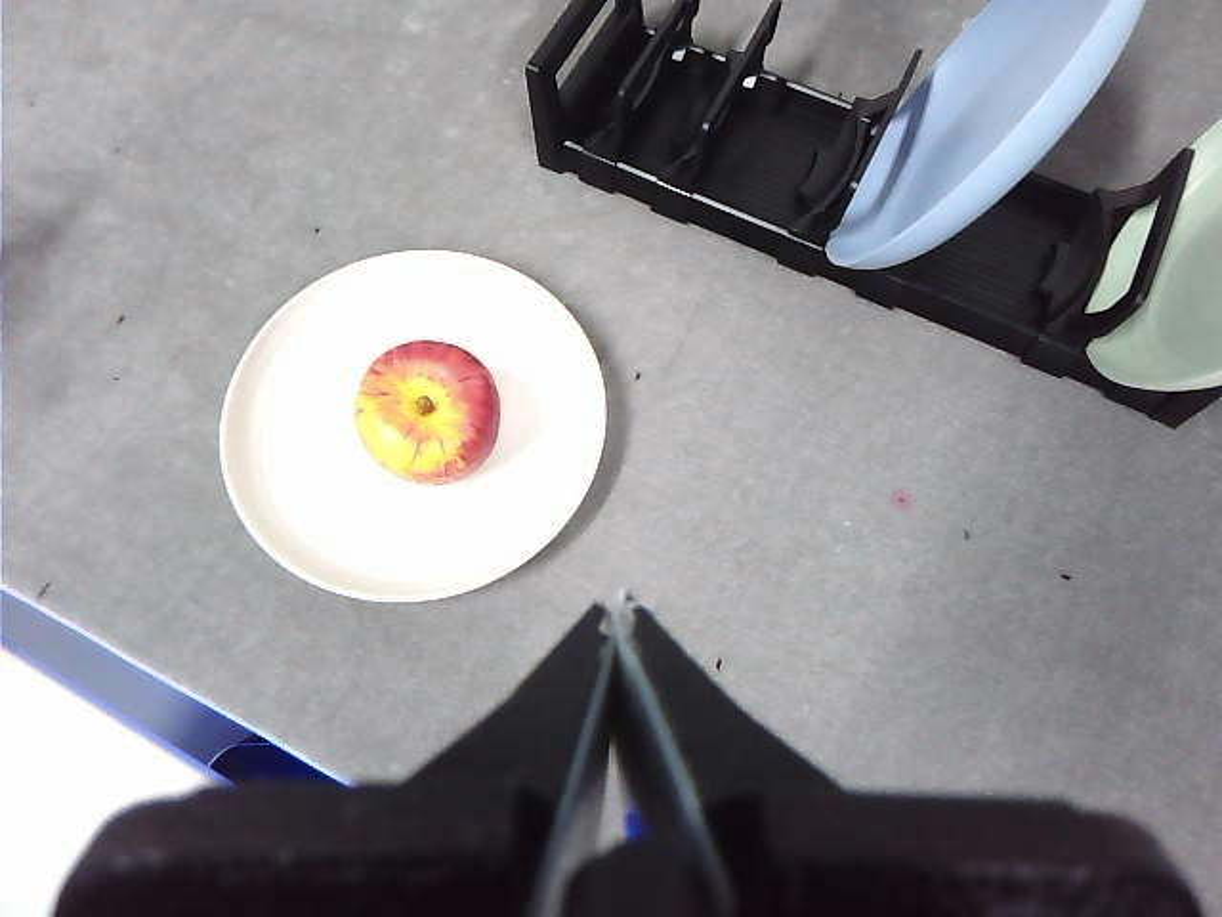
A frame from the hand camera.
Query: Estimate the apple's real width, not how big it looks in the image.
Result: 2.6 inches.
Query: What depth does the camera see the black plate rack at?
Result: 21.2 inches.
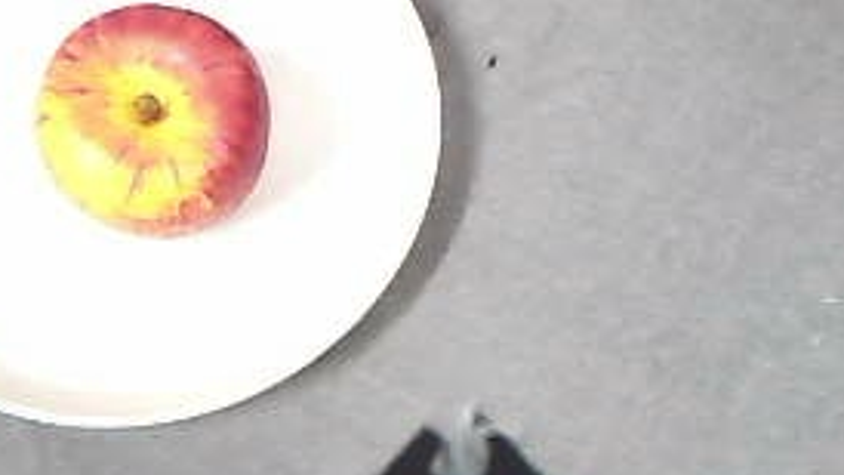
Query: What depth does the camera see the apple at?
Result: 16.3 inches.
